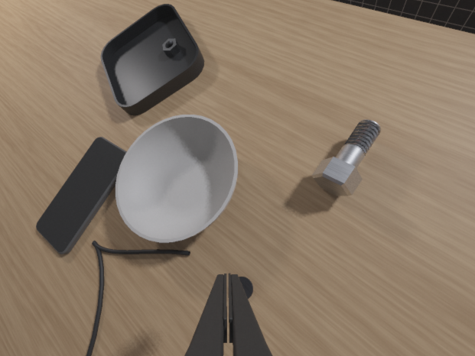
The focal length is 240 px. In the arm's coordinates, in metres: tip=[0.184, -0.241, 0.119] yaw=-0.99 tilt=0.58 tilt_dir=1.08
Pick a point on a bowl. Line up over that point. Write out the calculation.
Bowl: at (177, 178)
Going straight down, the gripper lands at: (256, 279)
Gap right in the image ~ -0.084 m
Gap up in the image ~ 0.108 m
Image right, in the arm's axes = (cos(yaw), sin(yaw)) = (cos(-0.99), sin(-0.99)) = (0.549, -0.836)
Image up, in the arm's axes = (-sin(yaw), cos(yaw)) = (0.836, 0.549)
Move = gap right * image right + gap up * image up = -0.084 * (0.549, -0.836) + 0.108 * (0.836, 0.549) = (0.044, 0.130) m
New position = tip + move = (0.184, -0.241) + (0.044, 0.130) = (0.228, -0.111) m
Distance to move = sqrt(0.044**2 + 0.130**2) = 0.137 m
Lined up before the move (within 0.02 m)? 0.137 >= 0.02, so no
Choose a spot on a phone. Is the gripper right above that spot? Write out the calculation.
Phone: at (81, 195)
Going straight down, the gripper lands at: (256, 279)
Gap right in the image ~ -0.212 m
Gap up in the image ~ 0.100 m
Image right, in the arm's axes = (cos(yaw), sin(yaw)) = (cos(-0.99), sin(-0.99)) = (0.549, -0.836)
Image up, in the arm's axes = (-sin(yaw), cos(yaw)) = (0.836, 0.549)
Move = gap right * image right + gap up * image up = -0.212 * (0.549, -0.836) + 0.100 * (0.836, 0.549) = (-0.033, 0.232) m
New position = tip + move = (0.184, -0.241) + (-0.033, 0.232) = (0.151, -0.009) m
Distance to move = sqrt((-0.033)**2 + 0.232**2) = 0.234 m
Lined up (within 0.02 m)? 0.234 >= 0.02, so no
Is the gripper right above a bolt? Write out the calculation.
Bolt: at (343, 168)
Going straight down, the gripper lands at: (256, 279)
Gap right in the image ~ 0.079 m
Gap up in the image ~ 0.083 m
Image right, in the arm's axes = (cos(yaw), sin(yaw)) = (cos(-0.99), sin(-0.99)) = (0.549, -0.836)
Image up, in the arm's axes = (-sin(yaw), cos(yaw)) = (0.836, 0.549)
Move = gap right * image right + gap up * image up = 0.079 * (0.549, -0.836) + 0.083 * (0.836, 0.549) = (0.113, -0.020) m
New position = tip + move = (0.184, -0.241) + (0.113, -0.020) = (0.297, -0.261) m
Distance to move = sqrt(0.113**2 + (-0.020)**2) = 0.115 m
Lined up (within 0.02 m)? 0.115 >= 0.02, so no
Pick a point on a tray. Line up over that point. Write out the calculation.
Tray: at (148, 62)
Going straight down, the gripper lands at: (256, 279)
Gap right in the image ~ -0.139 m
Gap up in the image ~ 0.289 m
Image right, in the arm's axes = (cos(yaw), sin(yaw)) = (cos(-0.99), sin(-0.99)) = (0.549, -0.836)
Image up, in the arm's axes = (-sin(yaw), cos(yaw)) = (0.836, 0.549)
Move = gap right * image right + gap up * image up = -0.139 * (0.549, -0.836) + 0.289 * (0.836, 0.549) = (0.165, 0.275) m
New position = tip + move = (0.184, -0.241) + (0.165, 0.275) = (0.349, 0.034) m
Distance to move = sqrt(0.165**2 + 0.275**2) = 0.321 m
Lined up before the move (within 0.02 m)? 0.321 >= 0.02, so no
